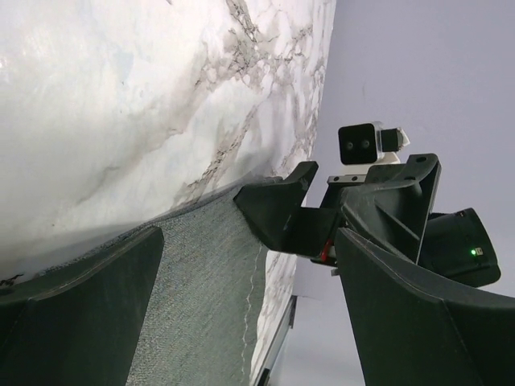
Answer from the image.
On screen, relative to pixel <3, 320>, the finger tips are higher.
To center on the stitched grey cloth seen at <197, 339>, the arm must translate left.
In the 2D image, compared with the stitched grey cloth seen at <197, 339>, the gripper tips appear higher.
